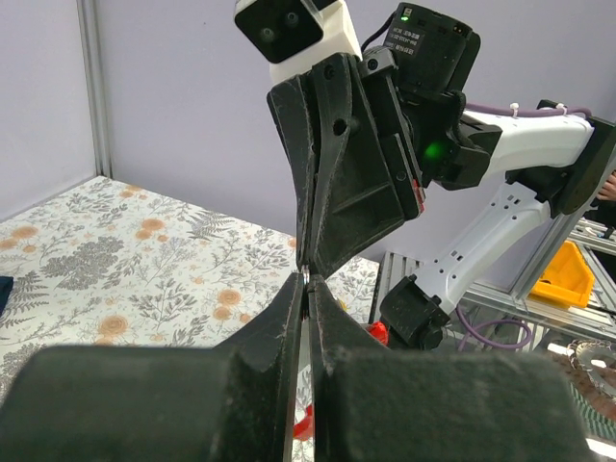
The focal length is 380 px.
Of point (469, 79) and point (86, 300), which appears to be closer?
point (86, 300)

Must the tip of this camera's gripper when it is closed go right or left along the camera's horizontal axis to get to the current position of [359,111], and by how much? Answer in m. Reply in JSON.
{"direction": "right", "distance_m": 0.030}

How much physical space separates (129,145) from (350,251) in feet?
2.89

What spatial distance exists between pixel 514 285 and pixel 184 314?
688mm

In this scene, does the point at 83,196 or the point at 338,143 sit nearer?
the point at 338,143

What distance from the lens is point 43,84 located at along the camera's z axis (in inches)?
28.59

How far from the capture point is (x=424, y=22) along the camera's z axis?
0.808 feet

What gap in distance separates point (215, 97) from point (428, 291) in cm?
58.9

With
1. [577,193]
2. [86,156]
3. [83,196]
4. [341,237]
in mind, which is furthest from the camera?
[86,156]

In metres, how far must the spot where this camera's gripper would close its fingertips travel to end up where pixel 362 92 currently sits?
0.11

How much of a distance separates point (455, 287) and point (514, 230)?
0.11m

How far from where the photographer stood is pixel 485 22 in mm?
608

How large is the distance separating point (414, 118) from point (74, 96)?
818mm

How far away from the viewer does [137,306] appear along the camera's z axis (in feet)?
1.94

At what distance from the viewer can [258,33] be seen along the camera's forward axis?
21.7 centimetres

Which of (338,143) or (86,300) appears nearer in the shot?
(338,143)

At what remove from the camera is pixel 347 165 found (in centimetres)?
19.7

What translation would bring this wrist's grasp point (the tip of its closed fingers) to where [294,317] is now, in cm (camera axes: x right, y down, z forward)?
(-0.1, 0.3, -4.8)

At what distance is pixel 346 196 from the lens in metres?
0.19

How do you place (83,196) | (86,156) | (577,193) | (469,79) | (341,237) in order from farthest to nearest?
(86,156) > (83,196) > (469,79) > (577,193) > (341,237)

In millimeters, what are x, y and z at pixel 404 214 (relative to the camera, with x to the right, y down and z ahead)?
(54, -12, 213)

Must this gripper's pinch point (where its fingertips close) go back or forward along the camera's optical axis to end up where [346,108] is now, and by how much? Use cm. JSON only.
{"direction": "forward", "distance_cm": 4.1}

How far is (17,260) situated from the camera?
2.044 ft

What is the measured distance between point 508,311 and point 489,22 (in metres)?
0.56

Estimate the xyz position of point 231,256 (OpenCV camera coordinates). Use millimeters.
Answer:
(-156, 41, 743)

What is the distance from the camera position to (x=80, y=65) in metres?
0.80

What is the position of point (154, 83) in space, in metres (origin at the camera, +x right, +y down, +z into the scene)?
(-0.340, -0.333, 0.810)
